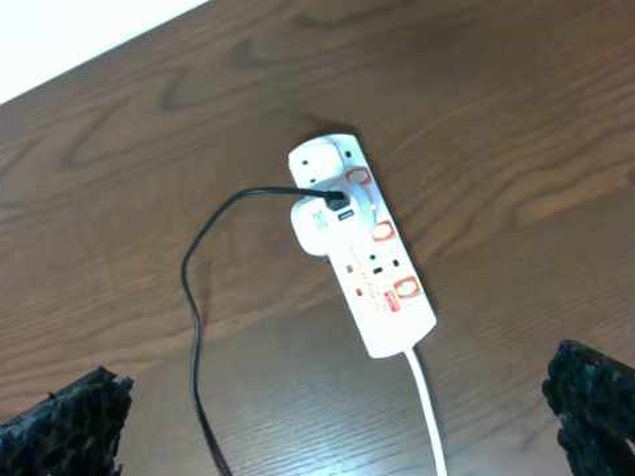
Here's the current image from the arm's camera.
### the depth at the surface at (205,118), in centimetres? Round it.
46 centimetres

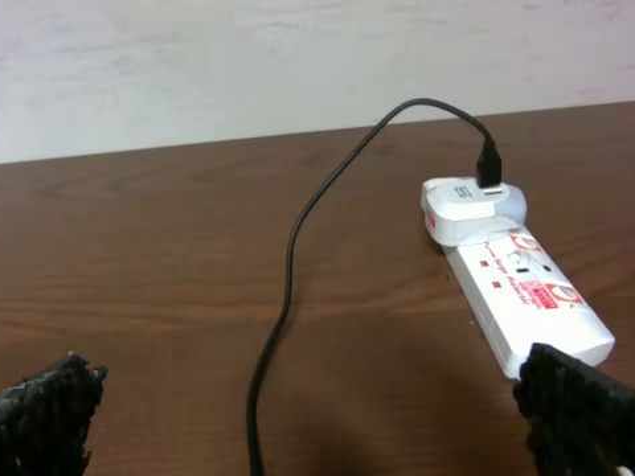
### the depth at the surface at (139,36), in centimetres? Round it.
51 centimetres

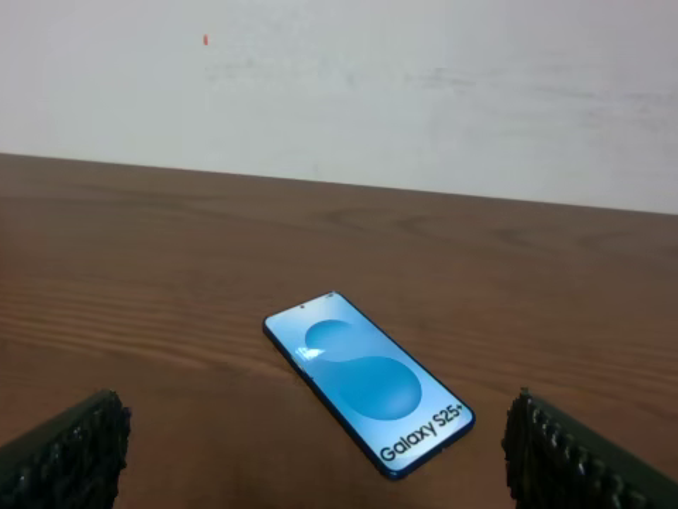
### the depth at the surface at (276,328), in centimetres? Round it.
35 centimetres

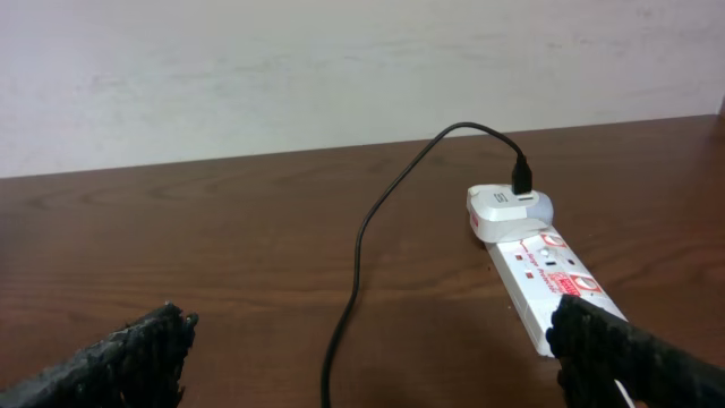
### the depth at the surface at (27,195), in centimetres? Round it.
59 centimetres

